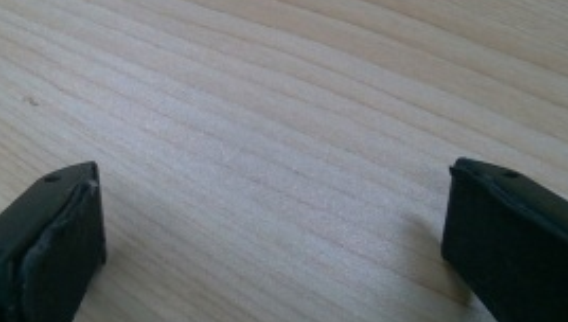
<question>The spot at pixel column 352, row 240 or the spot at pixel column 422, row 58, farther from camera?</question>
<answer>spot at pixel column 422, row 58</answer>
<question>Report the depth value at the spot at pixel column 41, row 26. Give it in centimetres. No need to be exact. Number only.</question>
<answer>13</answer>
<question>What's the length of the vector from the spot at pixel column 28, row 212 to the spot at pixel column 526, row 56 in centimetres? No need to be exact. Number only.</question>
<answer>13</answer>
<question>Which sits in front relative to the camera, the spot at pixel column 272, row 236 or the spot at pixel column 92, row 24?</question>
<answer>spot at pixel column 272, row 236</answer>
<question>Could you estimate how far the spot at pixel column 28, row 212 is from the camera in centimetres? No need to be exact. Number only.</question>
<answer>7</answer>
